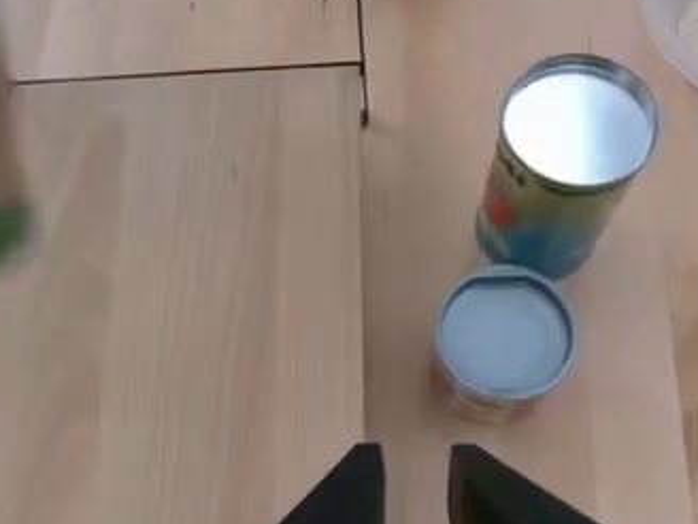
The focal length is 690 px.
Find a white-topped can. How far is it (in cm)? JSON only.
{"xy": [507, 324], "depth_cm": 31.4}
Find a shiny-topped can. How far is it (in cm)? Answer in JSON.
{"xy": [577, 116], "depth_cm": 29.7}
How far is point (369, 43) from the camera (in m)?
0.432
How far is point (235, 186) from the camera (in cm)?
35.4
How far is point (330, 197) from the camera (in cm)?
35.0
